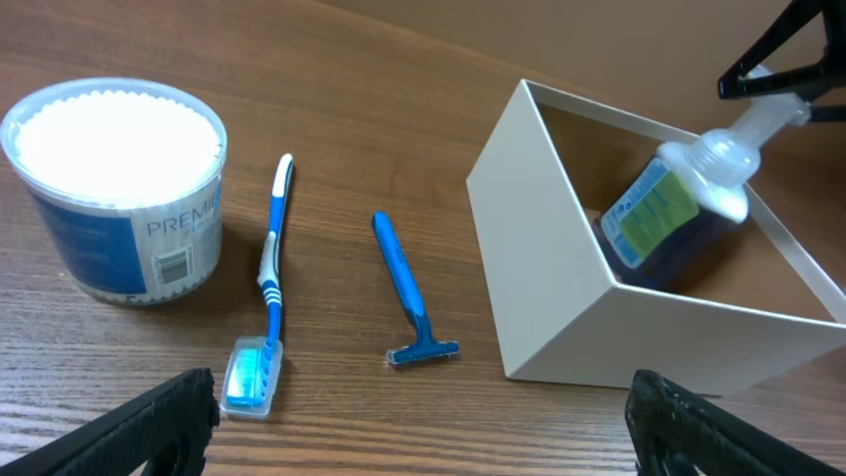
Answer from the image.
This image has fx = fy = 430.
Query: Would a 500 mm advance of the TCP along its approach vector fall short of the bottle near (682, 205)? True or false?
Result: false
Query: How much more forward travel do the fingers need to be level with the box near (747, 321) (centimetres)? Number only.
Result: 11.1
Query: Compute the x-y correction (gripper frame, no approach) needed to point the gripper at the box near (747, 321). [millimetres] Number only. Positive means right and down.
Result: (171, 65)
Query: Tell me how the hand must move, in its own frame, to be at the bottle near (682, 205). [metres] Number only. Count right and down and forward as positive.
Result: (0.186, 0.041, 0.215)
